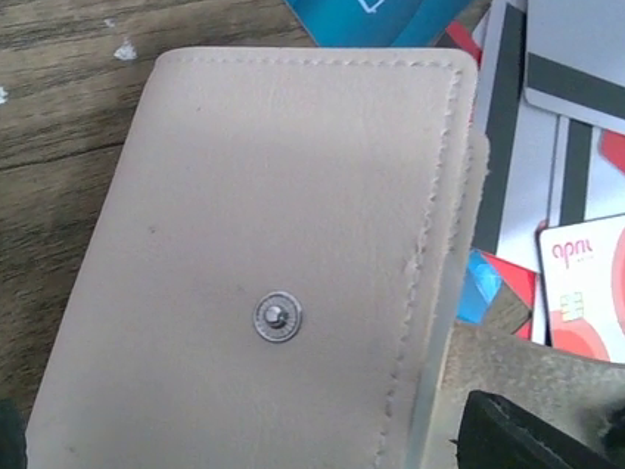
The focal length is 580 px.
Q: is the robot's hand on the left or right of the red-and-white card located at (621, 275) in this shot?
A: left
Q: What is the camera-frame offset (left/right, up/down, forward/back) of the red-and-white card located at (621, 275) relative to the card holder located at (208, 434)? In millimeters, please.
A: right: 141 millimetres, then up: 18 millimetres, then forward: 104 millimetres
